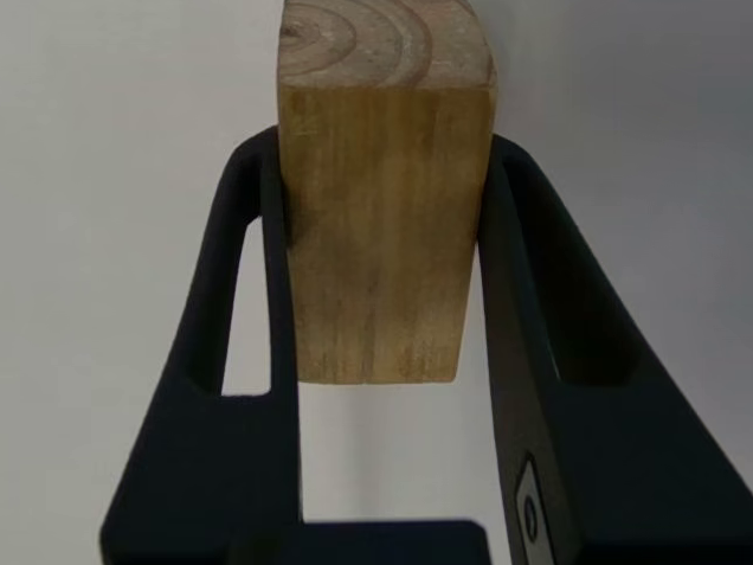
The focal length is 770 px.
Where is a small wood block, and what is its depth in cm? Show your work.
Pixel: (384, 57)
Endpoints: (287, 189), (481, 189)
Size in the image = 481 - 287 = 194 px
Actual size: about 2.8 cm
Distance from the camera = focal length * actual size / size in the image = 770 * 2.8 / 194 = 11.1 cm
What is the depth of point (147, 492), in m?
0.068
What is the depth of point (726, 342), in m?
0.161
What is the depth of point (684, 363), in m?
0.166
